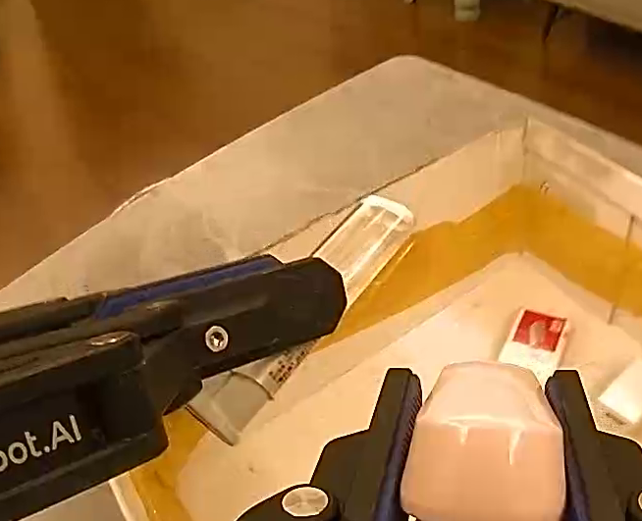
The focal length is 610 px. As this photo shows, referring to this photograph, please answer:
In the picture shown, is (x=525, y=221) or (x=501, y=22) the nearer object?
(x=525, y=221)

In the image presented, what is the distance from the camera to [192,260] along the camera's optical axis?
491 millimetres

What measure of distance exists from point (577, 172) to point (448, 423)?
0.927 feet

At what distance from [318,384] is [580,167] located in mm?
208

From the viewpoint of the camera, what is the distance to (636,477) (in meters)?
0.077

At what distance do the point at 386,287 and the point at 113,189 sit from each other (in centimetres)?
126.3

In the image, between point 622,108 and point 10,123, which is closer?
point 622,108

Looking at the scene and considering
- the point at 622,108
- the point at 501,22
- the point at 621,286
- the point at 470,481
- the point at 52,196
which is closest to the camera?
the point at 470,481

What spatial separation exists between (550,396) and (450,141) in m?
0.475

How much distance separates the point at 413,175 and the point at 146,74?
5.981 feet

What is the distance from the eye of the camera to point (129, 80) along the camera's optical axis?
6.259 feet

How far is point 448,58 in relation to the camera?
5.425 feet

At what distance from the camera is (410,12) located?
1.929 metres

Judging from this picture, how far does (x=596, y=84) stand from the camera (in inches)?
56.44

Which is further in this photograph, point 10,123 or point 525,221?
point 10,123

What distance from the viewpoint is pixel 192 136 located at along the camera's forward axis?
5.184ft

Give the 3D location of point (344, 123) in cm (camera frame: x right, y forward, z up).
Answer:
(2.1, 60.4, 13.8)

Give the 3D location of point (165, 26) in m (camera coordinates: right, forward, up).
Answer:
(-0.656, 2.225, 0.897)

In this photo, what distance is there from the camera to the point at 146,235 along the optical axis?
1.724 ft

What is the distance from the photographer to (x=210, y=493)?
0.339 m

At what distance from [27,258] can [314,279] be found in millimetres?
1400

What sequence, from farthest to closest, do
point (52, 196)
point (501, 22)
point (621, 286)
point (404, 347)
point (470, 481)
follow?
point (501, 22), point (52, 196), point (404, 347), point (621, 286), point (470, 481)

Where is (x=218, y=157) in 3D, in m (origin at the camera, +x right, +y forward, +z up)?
(-0.105, 0.596, 0.100)
